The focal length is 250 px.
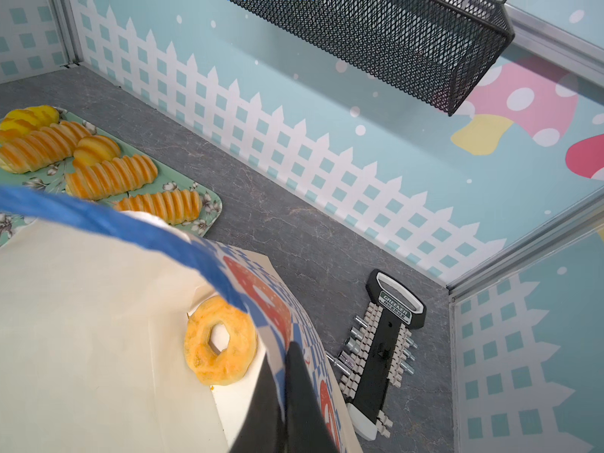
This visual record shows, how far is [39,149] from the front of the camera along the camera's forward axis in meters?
0.41

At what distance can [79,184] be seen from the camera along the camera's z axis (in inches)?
15.80

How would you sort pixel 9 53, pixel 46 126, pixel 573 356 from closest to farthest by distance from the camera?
pixel 573 356, pixel 46 126, pixel 9 53

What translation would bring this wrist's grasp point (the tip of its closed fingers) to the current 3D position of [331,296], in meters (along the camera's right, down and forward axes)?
(0.063, 0.080, 0.410)

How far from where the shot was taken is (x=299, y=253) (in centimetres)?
53.8

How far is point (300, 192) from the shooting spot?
675 mm

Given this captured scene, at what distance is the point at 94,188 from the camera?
0.41m

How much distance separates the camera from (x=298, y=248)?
1.781 feet

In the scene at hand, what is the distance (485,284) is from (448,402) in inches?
10.34

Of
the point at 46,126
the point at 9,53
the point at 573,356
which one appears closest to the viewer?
the point at 573,356

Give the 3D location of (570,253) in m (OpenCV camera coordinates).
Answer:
(0.462, 0.042, 0.475)

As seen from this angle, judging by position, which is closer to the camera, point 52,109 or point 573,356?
point 573,356

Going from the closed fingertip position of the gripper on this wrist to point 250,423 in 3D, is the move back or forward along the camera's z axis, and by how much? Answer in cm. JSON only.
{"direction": "back", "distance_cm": 3.4}

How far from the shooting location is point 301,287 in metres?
0.49

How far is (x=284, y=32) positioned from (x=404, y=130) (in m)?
0.29

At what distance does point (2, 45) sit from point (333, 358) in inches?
38.60

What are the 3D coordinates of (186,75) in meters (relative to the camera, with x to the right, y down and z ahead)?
(-0.287, -0.349, 0.595)

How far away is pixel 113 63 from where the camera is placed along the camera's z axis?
0.65 m

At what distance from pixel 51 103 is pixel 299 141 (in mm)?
572

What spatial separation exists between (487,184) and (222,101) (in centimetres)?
59.4

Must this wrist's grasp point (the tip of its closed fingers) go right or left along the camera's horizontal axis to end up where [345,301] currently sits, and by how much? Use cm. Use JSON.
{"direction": "right", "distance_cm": 9.2}

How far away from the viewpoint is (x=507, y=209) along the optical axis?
20.51 inches

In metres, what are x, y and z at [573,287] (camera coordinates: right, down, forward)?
(0.432, 0.090, 0.443)

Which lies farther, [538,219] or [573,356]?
[538,219]

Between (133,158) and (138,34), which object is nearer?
(133,158)

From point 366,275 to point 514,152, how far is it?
333mm

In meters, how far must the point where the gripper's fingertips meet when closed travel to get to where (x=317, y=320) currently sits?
0.39
